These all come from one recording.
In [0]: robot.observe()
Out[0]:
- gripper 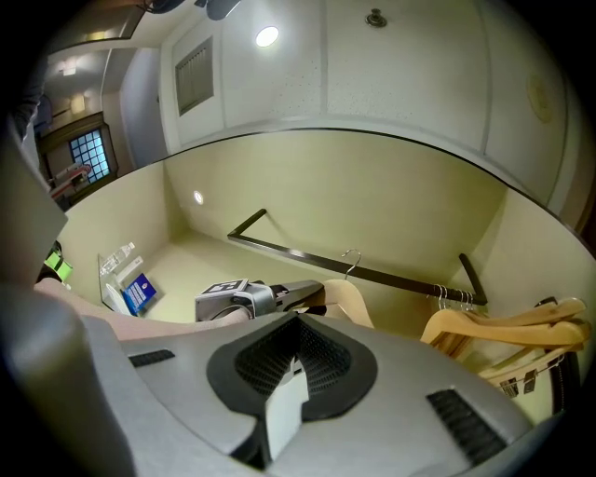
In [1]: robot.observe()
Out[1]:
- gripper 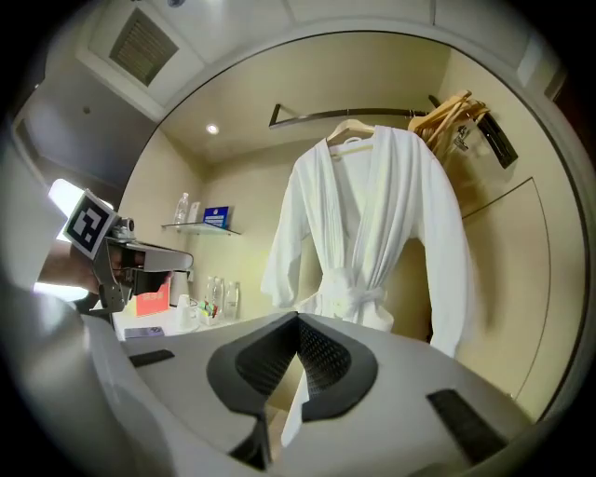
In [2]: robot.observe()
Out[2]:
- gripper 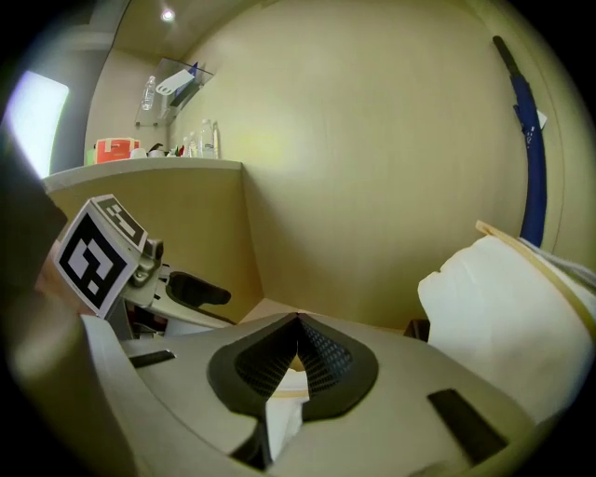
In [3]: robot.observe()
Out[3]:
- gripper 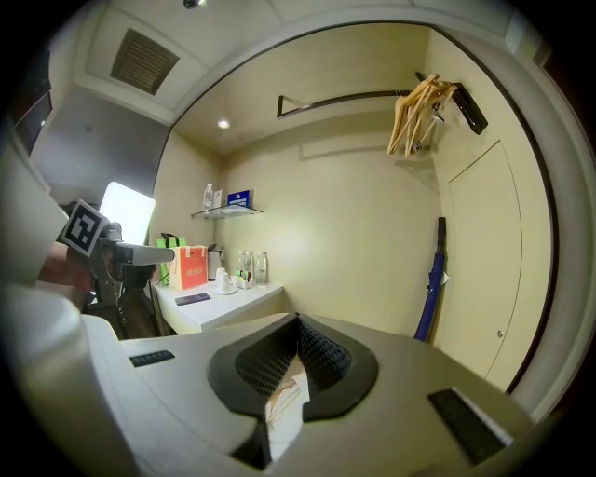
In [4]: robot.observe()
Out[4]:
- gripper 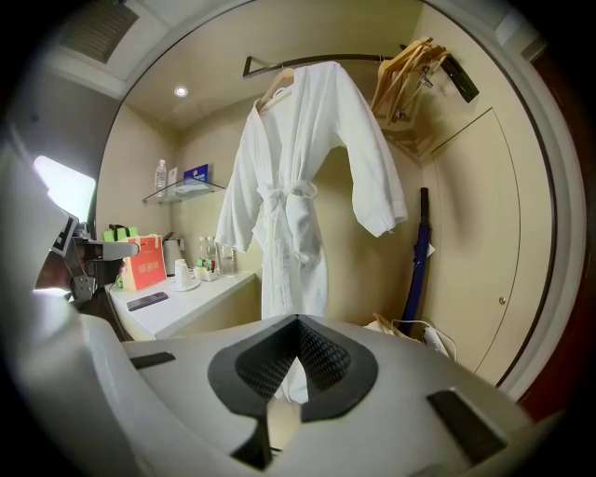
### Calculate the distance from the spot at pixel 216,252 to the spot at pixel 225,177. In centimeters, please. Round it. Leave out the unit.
46

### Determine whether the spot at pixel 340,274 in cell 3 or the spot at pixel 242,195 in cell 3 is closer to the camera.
spot at pixel 340,274 in cell 3

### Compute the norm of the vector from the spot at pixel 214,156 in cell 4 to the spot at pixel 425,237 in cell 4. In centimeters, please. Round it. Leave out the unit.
127

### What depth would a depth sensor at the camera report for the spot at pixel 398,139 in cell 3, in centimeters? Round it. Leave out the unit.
51

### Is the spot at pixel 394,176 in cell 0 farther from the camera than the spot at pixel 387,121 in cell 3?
no

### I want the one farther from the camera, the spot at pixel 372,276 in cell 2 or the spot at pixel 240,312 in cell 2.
spot at pixel 240,312 in cell 2

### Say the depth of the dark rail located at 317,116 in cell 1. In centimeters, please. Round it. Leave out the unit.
48

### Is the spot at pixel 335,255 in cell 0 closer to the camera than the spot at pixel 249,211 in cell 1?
yes

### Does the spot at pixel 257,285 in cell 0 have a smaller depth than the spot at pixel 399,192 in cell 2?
yes

